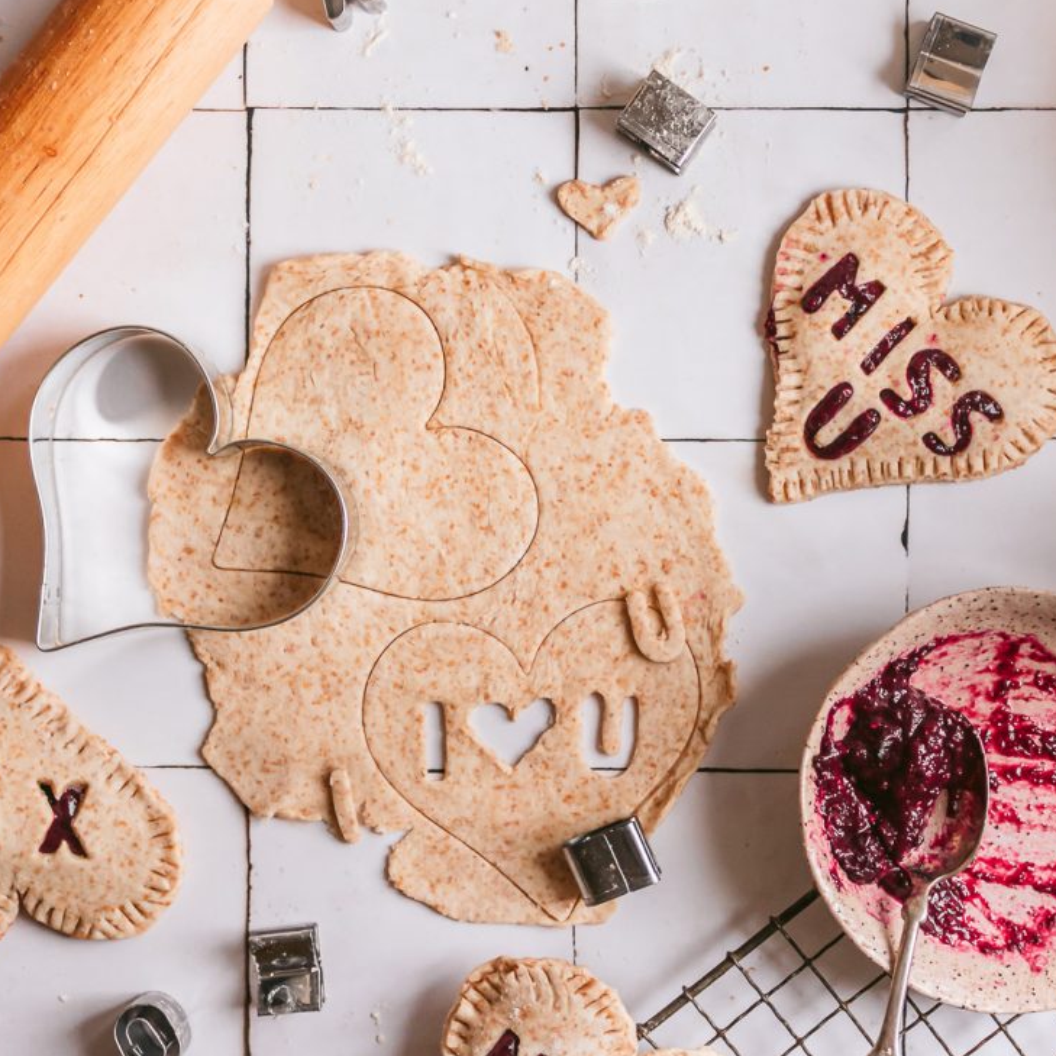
Input: How far does the heart hand pie seen at (895, 357) lie from the point of view of this shot? [mm]
Output: The camera is 612 mm from the heart hand pie seen at (895, 357).
Input: the depth at the heart-shaped cookie cutter seen at (215, 448)? [mm]
Output: The depth is 613 mm.
Input: Need depth of the small letter cutter seen at (950, 65) from the camera. [mm]
Output: 611 mm.
Input: what is distance between the heart-shaped cookie cutter seen at (215, 448) and the small letter cutter seen at (950, 65)
[mm]
Output: It comes to 246 mm.
Input: What's the depth to the spot at (1003, 458)? [mm]
Output: Somewhere near 612 mm.
